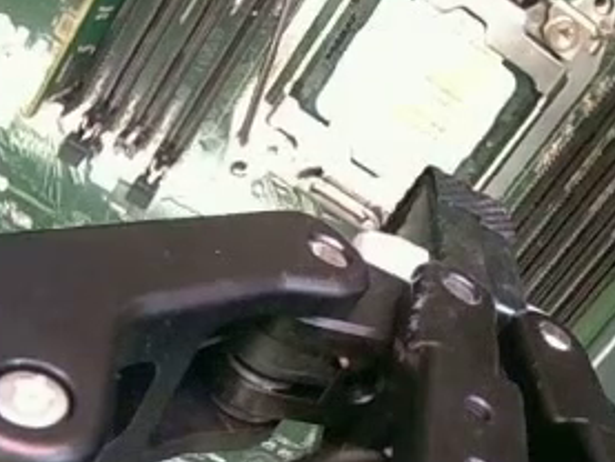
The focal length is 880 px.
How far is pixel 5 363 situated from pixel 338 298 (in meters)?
0.05

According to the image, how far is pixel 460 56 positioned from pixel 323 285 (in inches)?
5.44

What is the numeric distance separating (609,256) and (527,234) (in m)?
0.03

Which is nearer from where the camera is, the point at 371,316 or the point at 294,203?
the point at 371,316

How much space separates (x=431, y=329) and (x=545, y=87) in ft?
0.47

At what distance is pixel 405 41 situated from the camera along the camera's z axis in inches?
9.20

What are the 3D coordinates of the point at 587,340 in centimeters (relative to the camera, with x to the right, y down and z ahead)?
(8.7, 3.4, 26.7)

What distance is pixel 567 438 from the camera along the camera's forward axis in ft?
0.34

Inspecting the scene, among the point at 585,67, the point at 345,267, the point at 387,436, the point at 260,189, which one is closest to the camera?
the point at 387,436

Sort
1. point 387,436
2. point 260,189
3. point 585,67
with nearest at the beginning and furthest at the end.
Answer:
point 387,436 < point 585,67 < point 260,189

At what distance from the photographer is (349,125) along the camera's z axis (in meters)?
0.24

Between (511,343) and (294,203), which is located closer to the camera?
(511,343)

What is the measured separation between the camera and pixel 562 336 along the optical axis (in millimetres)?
133

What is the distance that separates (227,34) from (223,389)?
0.485 feet

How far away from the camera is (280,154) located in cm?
25.0

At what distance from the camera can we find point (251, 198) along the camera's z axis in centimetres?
26.0

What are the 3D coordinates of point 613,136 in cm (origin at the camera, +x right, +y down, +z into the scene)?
(8.7, -2.7, 24.5)

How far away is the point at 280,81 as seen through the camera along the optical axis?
0.803ft

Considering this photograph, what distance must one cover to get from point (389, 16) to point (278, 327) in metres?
0.14

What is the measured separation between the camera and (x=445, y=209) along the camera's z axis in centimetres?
15.5

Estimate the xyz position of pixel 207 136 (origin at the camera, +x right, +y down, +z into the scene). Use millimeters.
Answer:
(-28, -26, 254)

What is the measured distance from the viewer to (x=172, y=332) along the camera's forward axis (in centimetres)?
9.5

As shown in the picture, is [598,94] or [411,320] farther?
[598,94]
